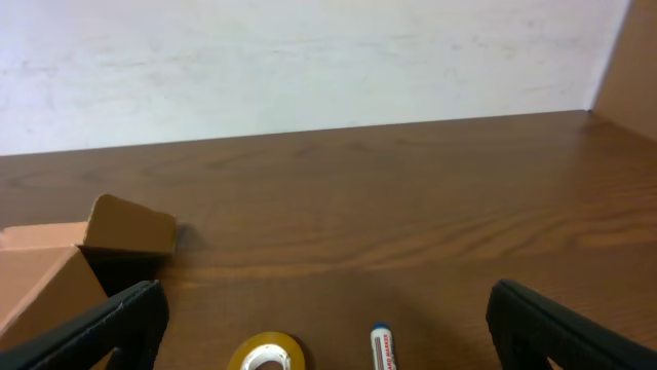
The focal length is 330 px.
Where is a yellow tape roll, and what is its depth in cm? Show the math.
Position in the image: (270, 345)
Edges: (236, 350), (301, 350)
Apparent span = 301 − 236 = 65 px
Physical span ≈ 4.6 cm
Depth = focal length × physical span ÷ apparent span = 330 × 4.6 ÷ 65 = 23.4 cm
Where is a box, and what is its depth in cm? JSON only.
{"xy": [51, 288], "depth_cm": 19.6}
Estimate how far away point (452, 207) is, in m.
0.397
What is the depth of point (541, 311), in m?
0.072
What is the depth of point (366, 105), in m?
0.589
